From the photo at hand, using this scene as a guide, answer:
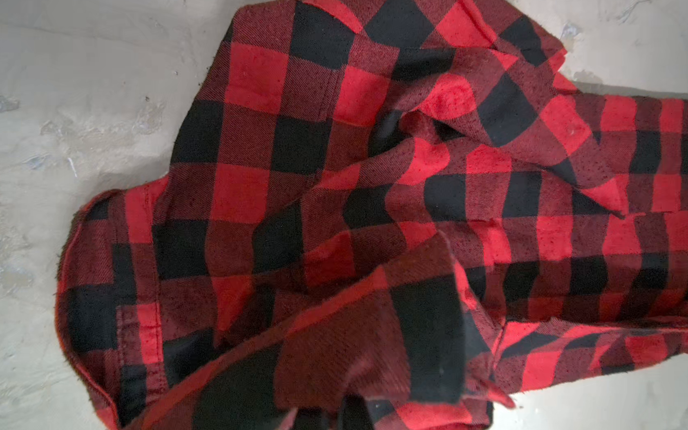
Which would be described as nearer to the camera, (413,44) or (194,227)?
(194,227)

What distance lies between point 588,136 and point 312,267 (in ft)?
0.775

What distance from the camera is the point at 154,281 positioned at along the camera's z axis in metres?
0.181

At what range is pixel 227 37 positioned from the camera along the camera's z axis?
178 millimetres

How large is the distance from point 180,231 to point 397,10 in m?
0.215

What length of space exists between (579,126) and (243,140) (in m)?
0.259

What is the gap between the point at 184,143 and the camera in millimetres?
180

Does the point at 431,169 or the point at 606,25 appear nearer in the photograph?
the point at 431,169

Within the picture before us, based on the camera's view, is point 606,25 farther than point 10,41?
Yes

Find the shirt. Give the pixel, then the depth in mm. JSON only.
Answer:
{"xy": [338, 187], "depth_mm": 191}

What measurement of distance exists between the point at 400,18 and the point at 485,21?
63 mm

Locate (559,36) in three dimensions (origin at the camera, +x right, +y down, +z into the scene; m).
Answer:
(0.200, -0.156, 0.263)

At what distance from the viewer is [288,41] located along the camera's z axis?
18.7 centimetres

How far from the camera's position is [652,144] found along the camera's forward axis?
28.1cm

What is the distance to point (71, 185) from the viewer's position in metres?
0.175

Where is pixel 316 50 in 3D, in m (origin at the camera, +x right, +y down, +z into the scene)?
(-0.020, -0.109, 0.192)

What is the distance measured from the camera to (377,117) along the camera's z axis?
0.678ft

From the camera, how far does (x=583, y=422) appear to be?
0.327 meters
